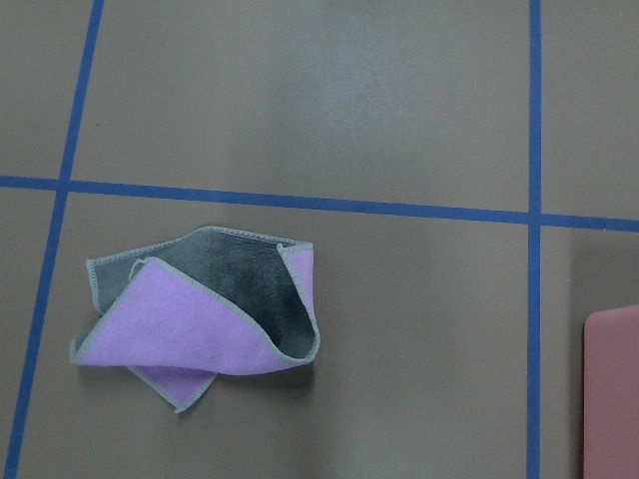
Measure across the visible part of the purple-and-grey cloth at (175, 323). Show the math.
Physical size ≈ 18.8 cm
Edges: (70, 354), (311, 285)
Apparent size = √((311 - 70)² + (354 - 285)²) = 251 px
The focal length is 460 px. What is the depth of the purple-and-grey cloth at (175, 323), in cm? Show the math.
Distance from the camera = focal length × physical size / apparent size = 460 × 18.8 / 251 = 34.5 cm
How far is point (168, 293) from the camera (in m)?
0.34
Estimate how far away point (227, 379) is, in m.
0.37
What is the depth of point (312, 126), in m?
0.40
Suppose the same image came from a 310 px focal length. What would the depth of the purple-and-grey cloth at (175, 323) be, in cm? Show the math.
Distance from the camera = focal length × physical size / apparent size = 310 × 18.8 / 251 = 23.2 cm
